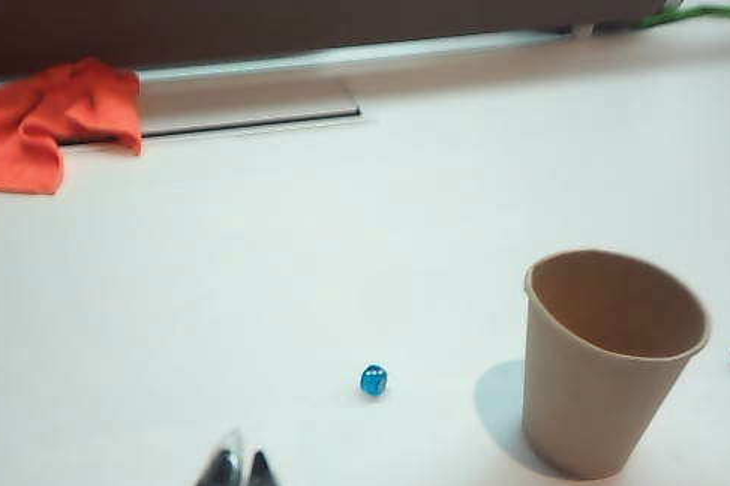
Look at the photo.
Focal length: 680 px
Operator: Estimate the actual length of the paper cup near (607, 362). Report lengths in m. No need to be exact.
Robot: It measures roughly 0.11 m.
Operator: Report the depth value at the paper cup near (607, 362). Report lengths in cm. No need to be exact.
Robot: Around 28 cm.
